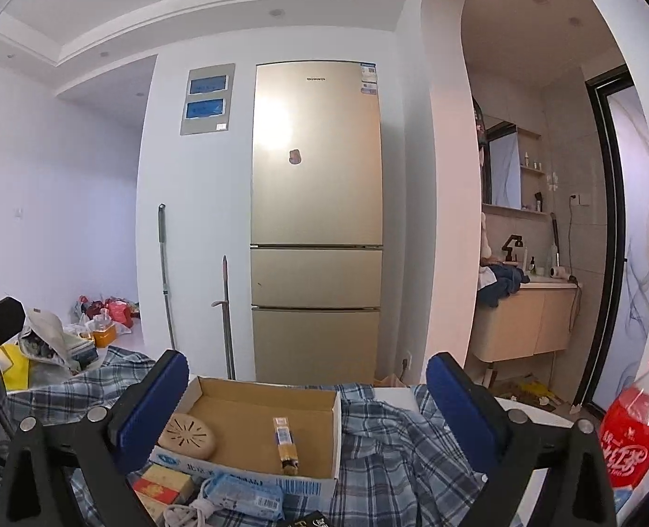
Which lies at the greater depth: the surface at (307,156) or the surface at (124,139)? surface at (124,139)
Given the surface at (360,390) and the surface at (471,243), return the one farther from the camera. surface at (471,243)
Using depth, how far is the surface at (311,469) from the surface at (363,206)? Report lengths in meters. 0.951
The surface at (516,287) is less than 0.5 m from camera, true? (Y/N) N
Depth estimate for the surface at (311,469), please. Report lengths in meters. 0.290
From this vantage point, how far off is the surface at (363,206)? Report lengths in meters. 1.098
